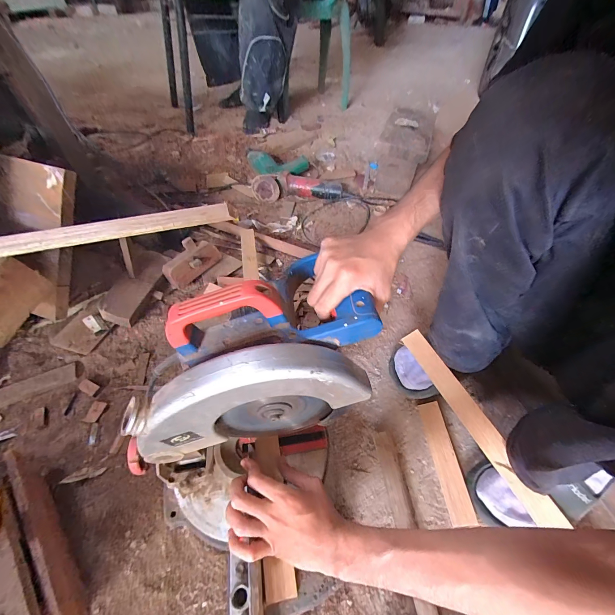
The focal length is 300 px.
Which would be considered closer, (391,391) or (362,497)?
(362,497)

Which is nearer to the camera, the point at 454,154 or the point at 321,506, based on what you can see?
the point at 454,154

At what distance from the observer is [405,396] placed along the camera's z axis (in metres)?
0.550

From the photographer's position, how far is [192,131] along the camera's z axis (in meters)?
1.313

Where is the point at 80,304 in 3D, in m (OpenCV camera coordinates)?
(-0.492, -0.007, 0.673)

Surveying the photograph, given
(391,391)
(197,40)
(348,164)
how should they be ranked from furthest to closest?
(197,40) → (348,164) → (391,391)

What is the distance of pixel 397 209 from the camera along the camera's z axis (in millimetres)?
360

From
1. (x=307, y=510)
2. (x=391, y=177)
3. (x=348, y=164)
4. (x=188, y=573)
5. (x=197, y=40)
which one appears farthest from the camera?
(x=197, y=40)

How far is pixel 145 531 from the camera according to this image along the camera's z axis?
42.0 cm

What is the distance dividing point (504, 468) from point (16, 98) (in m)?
1.269

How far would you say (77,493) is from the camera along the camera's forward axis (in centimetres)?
44.4

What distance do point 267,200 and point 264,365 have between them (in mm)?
800

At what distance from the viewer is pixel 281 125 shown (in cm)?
128.1

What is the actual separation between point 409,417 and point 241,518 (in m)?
0.318

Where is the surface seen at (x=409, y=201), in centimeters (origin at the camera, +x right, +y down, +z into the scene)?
(12.6, -13.0, 35.7)

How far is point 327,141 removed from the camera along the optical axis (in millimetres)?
1280

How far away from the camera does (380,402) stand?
21.29 inches

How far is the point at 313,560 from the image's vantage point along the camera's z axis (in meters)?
0.342

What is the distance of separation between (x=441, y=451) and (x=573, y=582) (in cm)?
26.6

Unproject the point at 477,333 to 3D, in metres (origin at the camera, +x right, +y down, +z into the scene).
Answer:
(0.248, 0.037, 0.417)

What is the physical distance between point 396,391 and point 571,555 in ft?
1.113

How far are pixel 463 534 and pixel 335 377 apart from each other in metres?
0.198

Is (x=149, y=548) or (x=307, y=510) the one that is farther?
(x=149, y=548)
